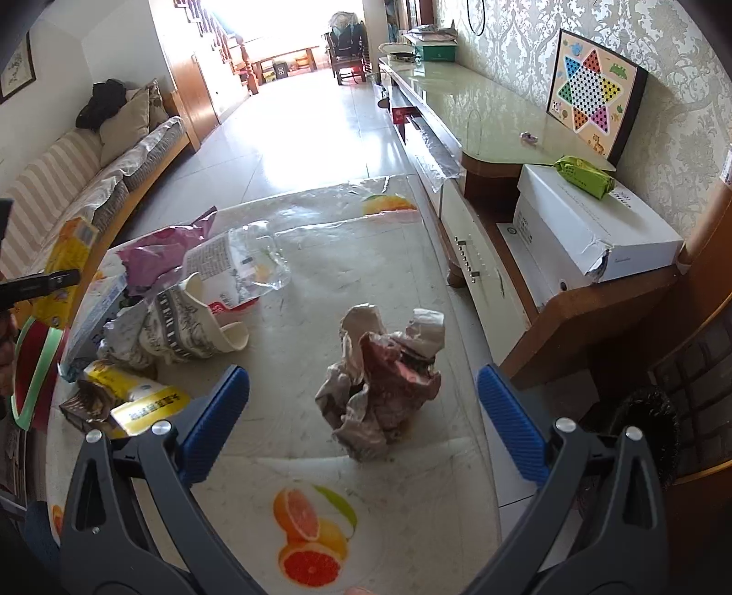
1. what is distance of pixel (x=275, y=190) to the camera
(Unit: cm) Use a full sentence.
In this image, the depth of pixel (x=275, y=190) is roughly 118.0 cm.
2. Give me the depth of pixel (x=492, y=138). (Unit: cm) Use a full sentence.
The scene depth at pixel (x=492, y=138) is 48.2 cm.
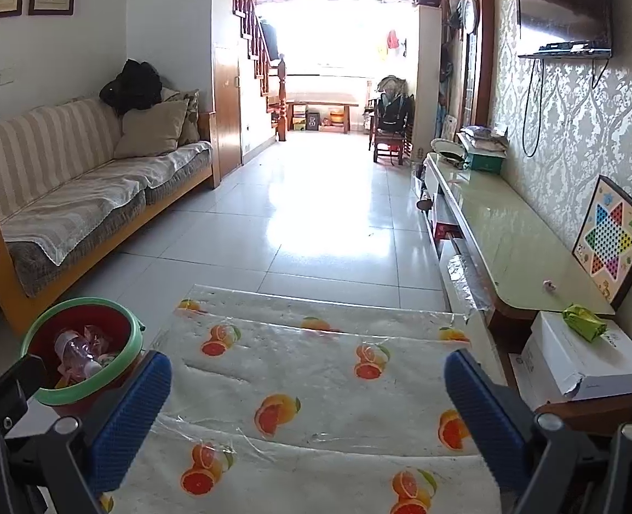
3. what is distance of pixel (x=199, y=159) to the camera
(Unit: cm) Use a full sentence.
In this image, the depth of pixel (x=199, y=159) is roughly 210.0 cm.
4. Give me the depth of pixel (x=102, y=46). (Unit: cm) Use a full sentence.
The scene depth at pixel (x=102, y=46) is 179.4 cm.
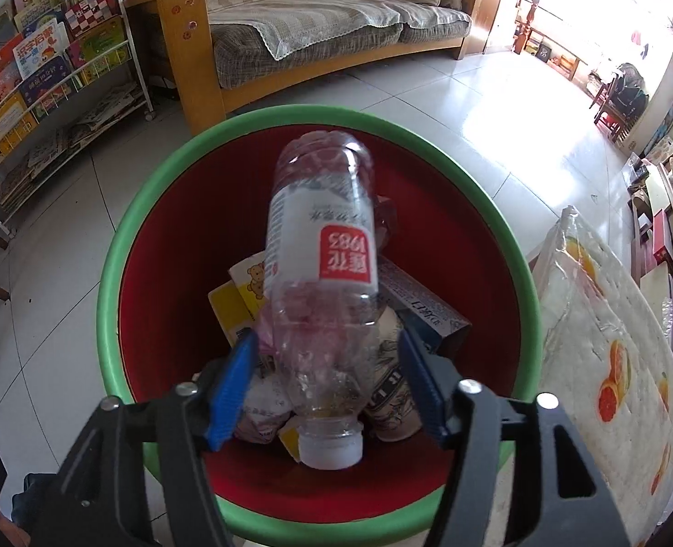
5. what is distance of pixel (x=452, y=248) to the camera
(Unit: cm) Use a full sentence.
In this image, the depth of pixel (x=452, y=248) is roughly 18.7 cm.
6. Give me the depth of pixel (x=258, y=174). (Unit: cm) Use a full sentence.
The scene depth at pixel (x=258, y=174) is 19.3 cm.
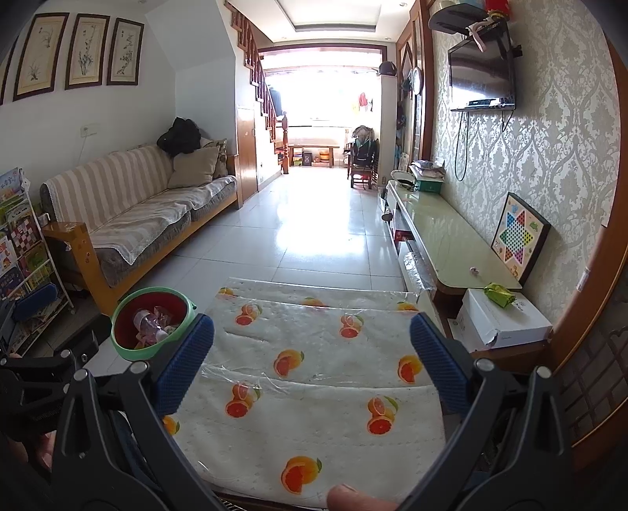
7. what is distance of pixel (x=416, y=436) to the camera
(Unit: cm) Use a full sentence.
In this image, the depth of pixel (x=416, y=436) is roughly 28.0 cm.
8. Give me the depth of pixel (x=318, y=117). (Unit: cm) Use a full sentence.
The scene depth at pixel (x=318, y=117) is 408.1 cm.
